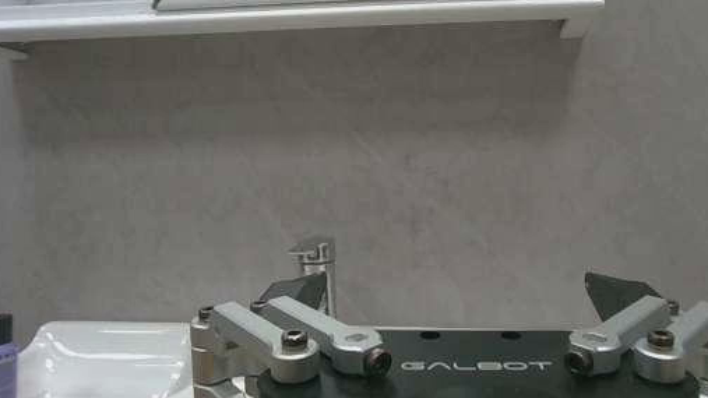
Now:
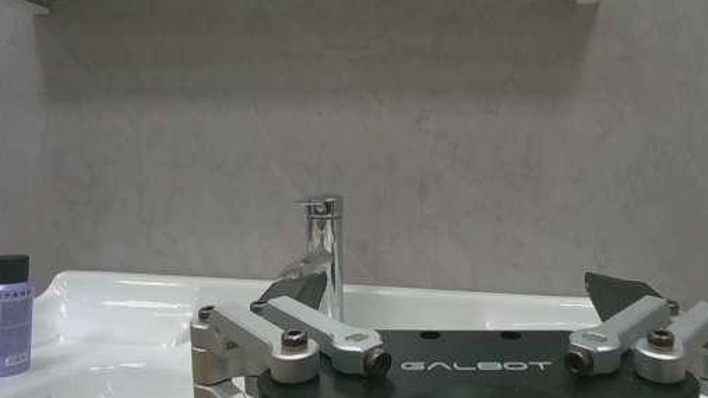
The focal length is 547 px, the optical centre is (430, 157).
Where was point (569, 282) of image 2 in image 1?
[562, 315]
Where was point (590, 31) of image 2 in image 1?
[574, 65]
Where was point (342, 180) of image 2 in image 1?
[333, 220]
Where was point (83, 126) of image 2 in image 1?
[65, 172]
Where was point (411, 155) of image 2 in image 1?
[401, 193]
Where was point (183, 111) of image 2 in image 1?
[168, 154]
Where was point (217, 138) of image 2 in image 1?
[204, 182]
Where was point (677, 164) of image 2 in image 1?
[666, 193]
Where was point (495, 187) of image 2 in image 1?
[486, 223]
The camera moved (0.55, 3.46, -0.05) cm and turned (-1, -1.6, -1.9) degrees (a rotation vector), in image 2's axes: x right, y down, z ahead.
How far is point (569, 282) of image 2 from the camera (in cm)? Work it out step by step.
Match in image 1: (562, 315)
Lens distortion: small
Corrected for the turn = (562, 315) rotated by (1, 1.6, 1.9) degrees = (572, 310)
Parallax in y = 310 - 282 = 28 px
Pixels from centre = 310 - 157 = 153 px
Depth = (focal length × move down - pixels from centre × move ahead) / parallax = (547 × 3.46 - 153 × (-0.05)) / 28 = (1892.62 - (-7.65)) / 28 = 1900.27 / 28 = 67.9 cm
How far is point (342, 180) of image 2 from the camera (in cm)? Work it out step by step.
Match in image 1: (333, 220)
Lens distortion: small
Corrected for the turn = (333, 220) rotated by (1, 1.6, 1.9) degrees = (347, 207)
Parallax in y = 207 - 180 = 27 px
Pixels from centre = 207 - 157 = 50 px
Depth = (focal length × move down - pixels from centre × move ahead) / parallax = (547 × 3.46 - 50 × (-0.05)) / 27 = (1892.62 - (-2.5)) / 27 = 1895.12 / 27 = 70.2 cm
